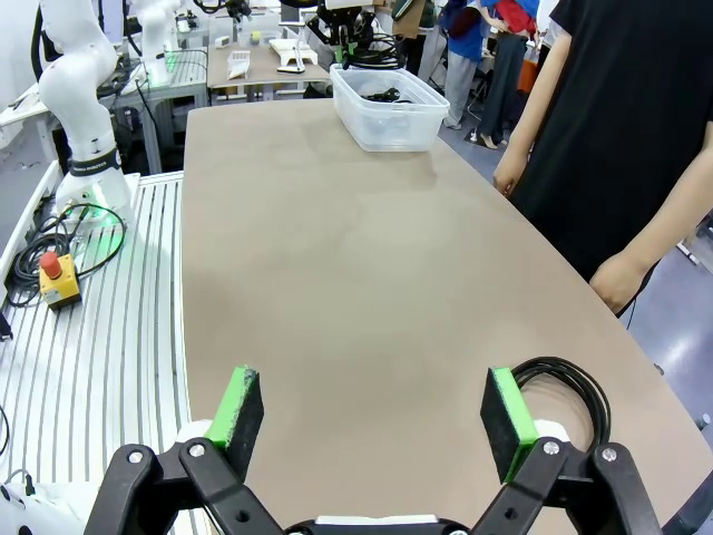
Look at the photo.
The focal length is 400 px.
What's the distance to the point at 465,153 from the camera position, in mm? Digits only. 3006
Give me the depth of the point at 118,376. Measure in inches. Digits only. 21.4
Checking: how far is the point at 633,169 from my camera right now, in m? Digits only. 0.584
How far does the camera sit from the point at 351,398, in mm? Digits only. 410
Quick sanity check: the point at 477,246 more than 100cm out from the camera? no
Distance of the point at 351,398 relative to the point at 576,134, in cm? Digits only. 64.5
